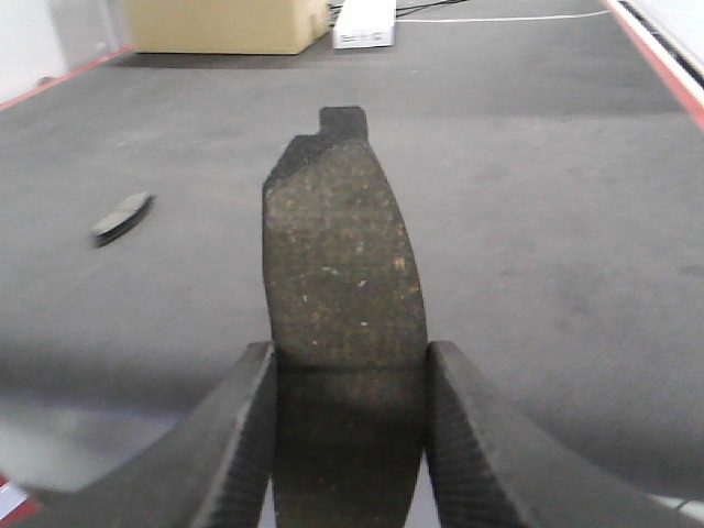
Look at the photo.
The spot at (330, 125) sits 127 mm from the camera.
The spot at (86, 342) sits 509 mm from the camera.
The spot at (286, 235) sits 114 mm from the camera.
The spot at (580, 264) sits 544 mm from the camera.
